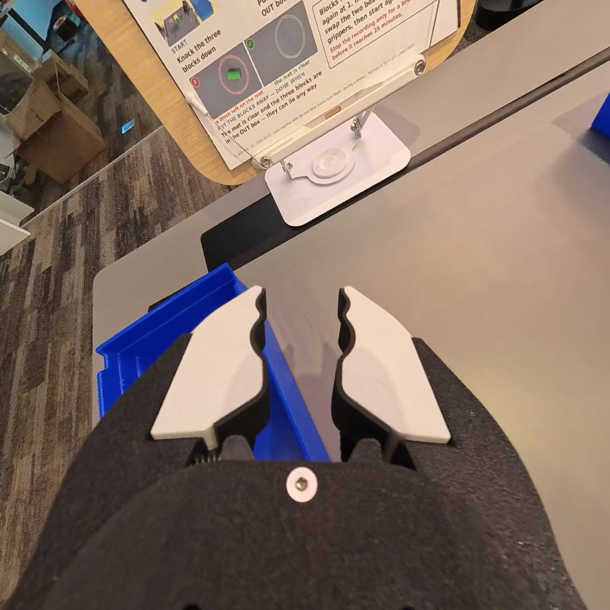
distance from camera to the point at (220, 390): 7.2 centimeters
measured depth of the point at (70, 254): 201.3 centimeters
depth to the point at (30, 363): 170.8 centimeters
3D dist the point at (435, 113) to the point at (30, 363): 251.5 centimeters
